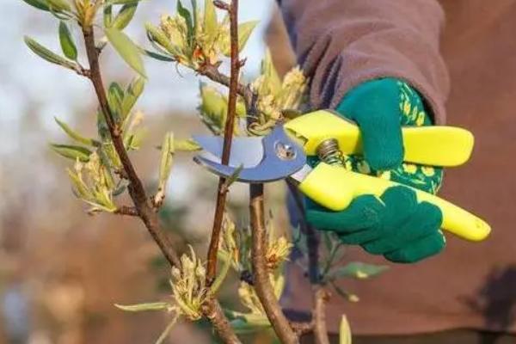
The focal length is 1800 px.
i need the depth for the green gardening glove
Give it in centimetres. Leave out the unit.
117.1

i need the depth for the curved metal blade at pixel column 267, row 162
Give it in centimetres. Leave out the unit.
113.4

i need the depth for the pruning shears
Give it in centimetres. Leave out the unit.
115.6

i need the depth for the yellow handle at pixel column 358, row 185
Give it in centimetres. Leave out the unit.
116.5

i need the depth for pixel column 331, row 171
Give it in centimetres. Leave out the unit.
115.9

i need the depth for pixel column 489, row 46
Give it in centimetres. Leave out the unit.
153.4

Guess how far pixel column 479, row 288 is from the lens. Give it in centimetres. Leave out the unit.
153.8

